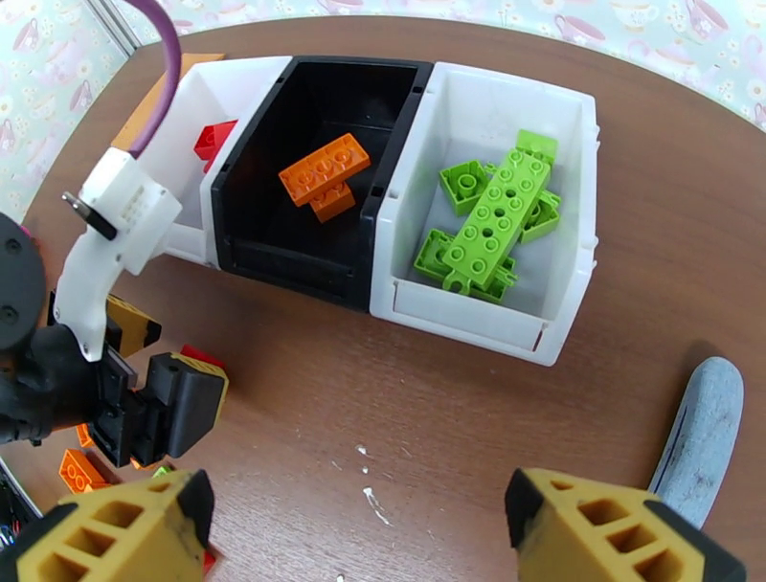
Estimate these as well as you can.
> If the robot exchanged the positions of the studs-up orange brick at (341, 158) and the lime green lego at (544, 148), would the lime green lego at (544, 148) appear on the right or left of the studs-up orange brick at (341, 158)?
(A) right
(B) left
B
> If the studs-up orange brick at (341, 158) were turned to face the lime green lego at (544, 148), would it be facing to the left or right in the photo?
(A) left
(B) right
B
